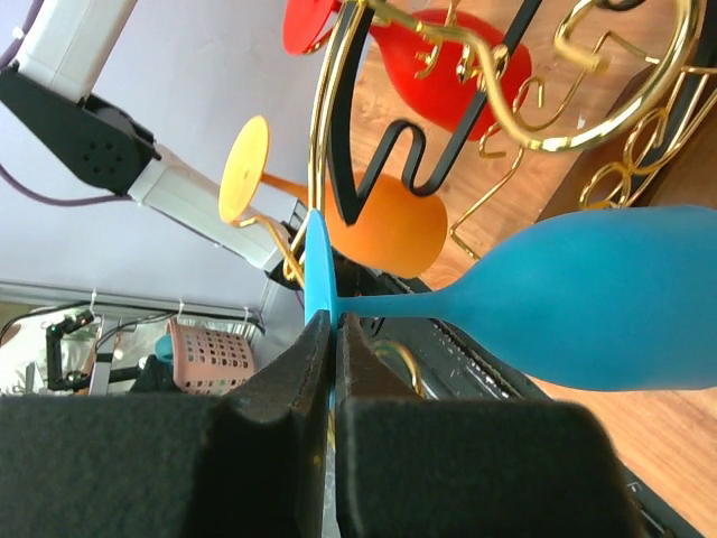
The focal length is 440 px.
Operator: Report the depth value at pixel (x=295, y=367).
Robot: Around 3.7 inches
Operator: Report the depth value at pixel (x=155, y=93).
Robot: Around 28.1 inches
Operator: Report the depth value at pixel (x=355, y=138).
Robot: Around 29.7 inches
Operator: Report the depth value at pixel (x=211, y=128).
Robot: Around 30.6 inches
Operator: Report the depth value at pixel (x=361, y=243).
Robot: Around 13.5 inches
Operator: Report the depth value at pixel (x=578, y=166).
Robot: Around 15.3 inches
